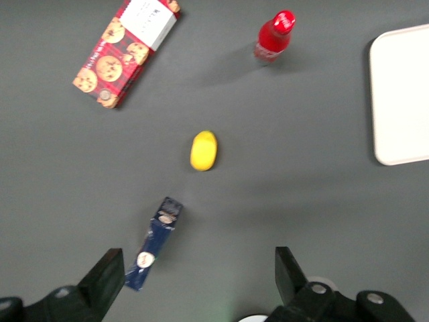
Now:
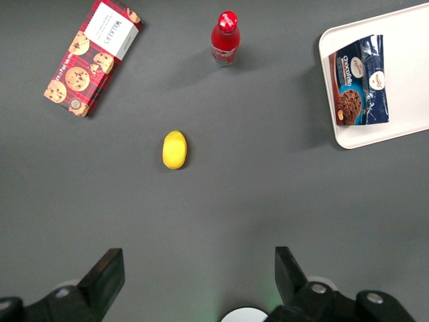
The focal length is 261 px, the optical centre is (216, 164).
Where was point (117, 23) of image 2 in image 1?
[155, 11]
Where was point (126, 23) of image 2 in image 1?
[164, 11]
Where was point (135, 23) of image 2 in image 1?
[174, 13]
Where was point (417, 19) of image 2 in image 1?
out of view
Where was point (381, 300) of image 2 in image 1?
on the gripper
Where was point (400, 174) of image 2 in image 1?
out of view
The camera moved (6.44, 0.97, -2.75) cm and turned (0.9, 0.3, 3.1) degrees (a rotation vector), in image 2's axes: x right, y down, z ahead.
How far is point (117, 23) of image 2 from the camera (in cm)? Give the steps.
Match in image 1: (155, 11)
Lens distortion: small
Corrected for the turn = (155, 11) rotated by (-0.9, -0.3, -3.1) degrees = (146, 20)
Parallax in x = 146 - 117 = 29 px
Pixels from centre = 146 - 216 = -70 px
Depth = (focal length × move right - pixels from centre × move ahead) / parallax = (261 × 6.44 - (-70) × (-2.75)) / 29 = (1680.84 - 192.5) / 29 = 1488.34 / 29 = 51.3 cm
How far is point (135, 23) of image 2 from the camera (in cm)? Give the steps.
Match in image 1: (174, 13)
Lens distortion: small
Corrected for the turn = (174, 13) rotated by (-0.9, -0.3, -3.1) degrees = (165, 21)
Parallax in x = 165 - 135 = 30 px
Pixels from centre = 165 - 216 = -51 px
Depth = (focal length × move right - pixels from centre × move ahead) / parallax = (261 × 6.44 - (-51) × (-2.75)) / 30 = (1680.84 - 140.25) / 30 = 1540.59 / 30 = 51.4 cm
